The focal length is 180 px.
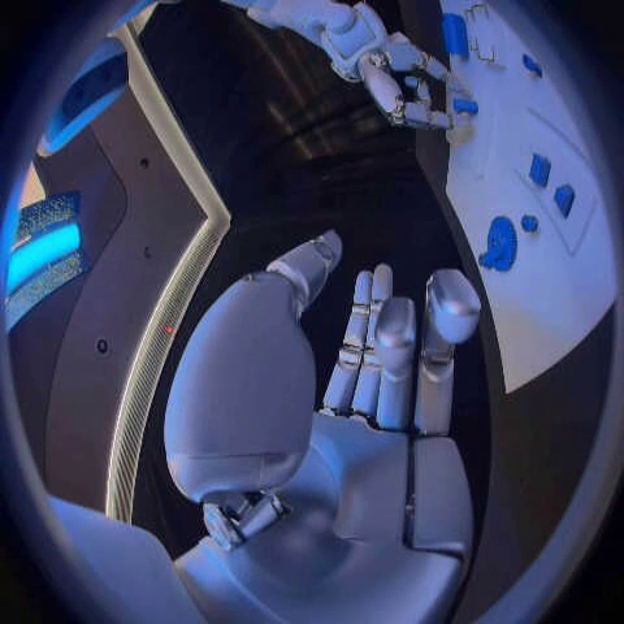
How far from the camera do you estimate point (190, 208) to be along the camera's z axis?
1.403 m

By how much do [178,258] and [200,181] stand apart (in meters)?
0.686

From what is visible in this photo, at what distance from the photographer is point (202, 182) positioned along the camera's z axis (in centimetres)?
144.5

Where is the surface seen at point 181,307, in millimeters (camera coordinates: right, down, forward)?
(-1339, -37, 1478)

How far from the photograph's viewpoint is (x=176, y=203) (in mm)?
1259

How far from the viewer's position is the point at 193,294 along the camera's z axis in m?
1.584

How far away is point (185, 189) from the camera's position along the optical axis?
1.304 meters

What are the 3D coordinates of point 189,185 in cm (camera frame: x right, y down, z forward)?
(-125.4, -101.5, 132.8)

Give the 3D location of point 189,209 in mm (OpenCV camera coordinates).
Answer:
(-1259, -820, 1397)

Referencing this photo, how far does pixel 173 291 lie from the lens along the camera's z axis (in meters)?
1.391

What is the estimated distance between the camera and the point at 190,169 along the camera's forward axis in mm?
1293

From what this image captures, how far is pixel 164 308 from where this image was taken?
4.311ft

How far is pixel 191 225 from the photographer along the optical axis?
1.457 meters
